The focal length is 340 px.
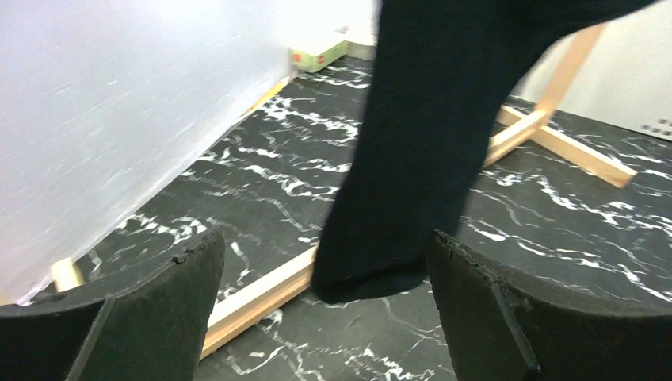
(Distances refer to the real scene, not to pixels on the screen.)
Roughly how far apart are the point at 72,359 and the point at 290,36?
623mm

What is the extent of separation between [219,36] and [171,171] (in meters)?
0.18

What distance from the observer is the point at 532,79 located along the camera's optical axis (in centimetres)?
58.6

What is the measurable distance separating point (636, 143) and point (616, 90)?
0.09 meters

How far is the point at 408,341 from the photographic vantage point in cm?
28.9

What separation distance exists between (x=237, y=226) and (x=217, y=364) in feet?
0.46

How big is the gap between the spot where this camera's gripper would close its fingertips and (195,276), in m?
0.06

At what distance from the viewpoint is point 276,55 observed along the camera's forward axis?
1.898ft

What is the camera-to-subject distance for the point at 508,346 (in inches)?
3.12

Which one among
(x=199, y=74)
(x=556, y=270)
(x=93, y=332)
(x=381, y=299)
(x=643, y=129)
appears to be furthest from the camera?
(x=643, y=129)

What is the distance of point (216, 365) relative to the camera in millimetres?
266

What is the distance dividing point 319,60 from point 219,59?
0.22 metres

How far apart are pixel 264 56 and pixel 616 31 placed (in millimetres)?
534

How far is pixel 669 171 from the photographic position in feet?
1.58

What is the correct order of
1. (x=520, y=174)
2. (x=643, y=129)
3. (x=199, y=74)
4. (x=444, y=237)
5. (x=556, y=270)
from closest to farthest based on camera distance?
1. (x=444, y=237)
2. (x=556, y=270)
3. (x=199, y=74)
4. (x=520, y=174)
5. (x=643, y=129)

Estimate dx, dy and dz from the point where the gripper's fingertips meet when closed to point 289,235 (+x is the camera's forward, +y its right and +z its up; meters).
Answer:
(0.211, -0.040, -0.026)

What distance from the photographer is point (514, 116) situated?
51.9 cm

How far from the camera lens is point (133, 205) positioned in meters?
0.37

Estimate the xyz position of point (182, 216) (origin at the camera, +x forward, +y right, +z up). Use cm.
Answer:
(36.8, -15.9, -2.4)

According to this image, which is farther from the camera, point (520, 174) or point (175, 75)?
point (520, 174)

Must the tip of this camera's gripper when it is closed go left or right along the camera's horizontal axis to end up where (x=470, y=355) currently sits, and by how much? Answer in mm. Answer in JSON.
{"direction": "right", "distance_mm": 44}

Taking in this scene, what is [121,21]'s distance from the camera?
0.31 metres

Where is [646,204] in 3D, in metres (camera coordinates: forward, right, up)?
(0.431, 0.403, -0.013)

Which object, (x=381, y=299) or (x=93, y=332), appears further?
(x=381, y=299)

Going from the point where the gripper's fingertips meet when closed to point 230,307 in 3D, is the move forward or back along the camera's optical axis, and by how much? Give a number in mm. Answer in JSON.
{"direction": "forward", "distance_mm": 106}

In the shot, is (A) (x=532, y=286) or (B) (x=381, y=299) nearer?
(A) (x=532, y=286)

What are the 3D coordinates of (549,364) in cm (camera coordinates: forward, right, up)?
(6.5, 4.2, -3.3)
